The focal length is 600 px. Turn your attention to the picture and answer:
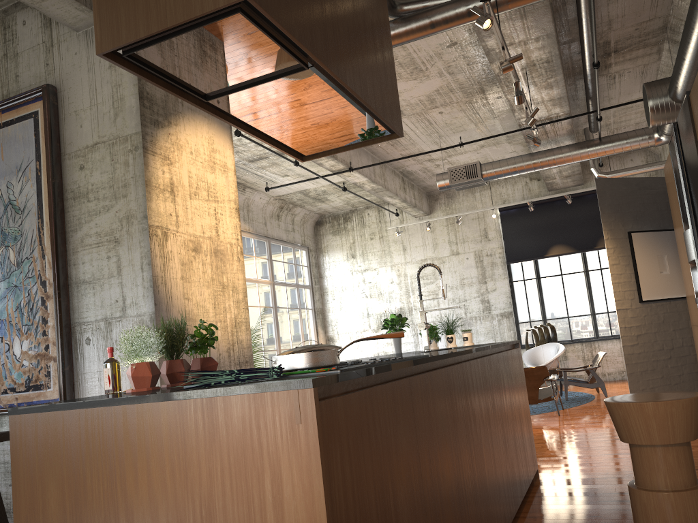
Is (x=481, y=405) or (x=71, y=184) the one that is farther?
(x=71, y=184)

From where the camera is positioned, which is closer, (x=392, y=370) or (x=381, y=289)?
(x=392, y=370)

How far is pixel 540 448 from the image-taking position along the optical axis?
6.88 m

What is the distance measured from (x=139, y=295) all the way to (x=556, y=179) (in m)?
10.8

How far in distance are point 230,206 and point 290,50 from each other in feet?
14.4

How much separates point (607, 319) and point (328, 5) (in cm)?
1326

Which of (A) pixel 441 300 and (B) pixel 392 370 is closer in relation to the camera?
(B) pixel 392 370

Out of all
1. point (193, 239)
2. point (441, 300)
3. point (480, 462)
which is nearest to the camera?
point (480, 462)

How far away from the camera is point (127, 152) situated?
5515 millimetres

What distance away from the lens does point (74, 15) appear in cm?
558

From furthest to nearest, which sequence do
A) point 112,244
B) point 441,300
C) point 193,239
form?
point 441,300
point 193,239
point 112,244

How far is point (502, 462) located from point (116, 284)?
3.63 meters

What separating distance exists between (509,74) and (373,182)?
4662mm

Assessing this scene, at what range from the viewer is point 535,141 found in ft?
24.6

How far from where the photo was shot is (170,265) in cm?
557

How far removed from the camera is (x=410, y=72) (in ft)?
29.0

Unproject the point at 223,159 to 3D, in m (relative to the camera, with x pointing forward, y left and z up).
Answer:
(6.66, 1.38, 1.35)

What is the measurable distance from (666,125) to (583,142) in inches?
57.1

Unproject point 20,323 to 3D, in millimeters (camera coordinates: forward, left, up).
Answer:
(5834, 3169, -414)

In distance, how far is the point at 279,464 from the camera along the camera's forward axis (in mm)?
1748

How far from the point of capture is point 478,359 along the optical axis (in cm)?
387

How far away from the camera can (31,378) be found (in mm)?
5727

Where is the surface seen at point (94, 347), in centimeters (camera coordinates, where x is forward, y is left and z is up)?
(553, 233, -61)
